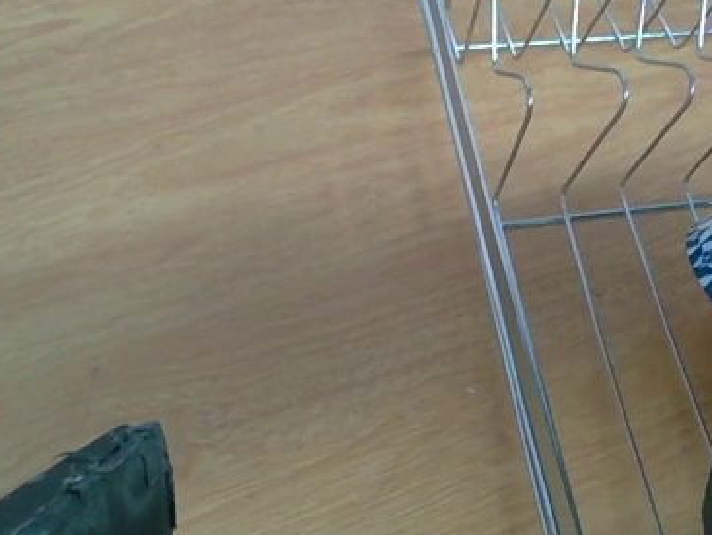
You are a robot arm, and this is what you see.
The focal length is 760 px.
A string stretched from point [283, 281] to point [267, 372] would measure 1.7 in.
Weighing point [88, 197] against point [390, 454] for camera distance, the nearer is point [390, 454].
Between point [51, 6] and point [631, 477], the more distant from the lens is point [51, 6].
Looking through the camera, point [485, 495] is about 11.9 in away.
The distance between the lens and point [283, 281] is 13.7 in.
The segment joining point [51, 6] and point [88, 197] has a length of 5.3 in.
